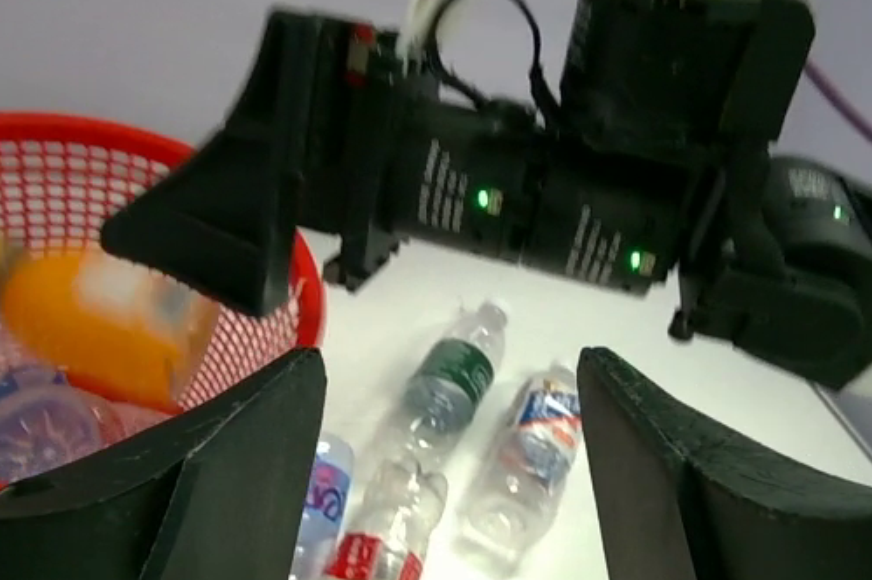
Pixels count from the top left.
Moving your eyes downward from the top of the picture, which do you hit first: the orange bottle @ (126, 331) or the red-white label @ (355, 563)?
the orange bottle
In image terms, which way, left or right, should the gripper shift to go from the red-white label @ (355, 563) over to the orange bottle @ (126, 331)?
left
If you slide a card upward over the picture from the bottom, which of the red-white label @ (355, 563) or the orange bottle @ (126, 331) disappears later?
the orange bottle
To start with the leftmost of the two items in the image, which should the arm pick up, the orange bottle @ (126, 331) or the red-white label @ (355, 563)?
the orange bottle
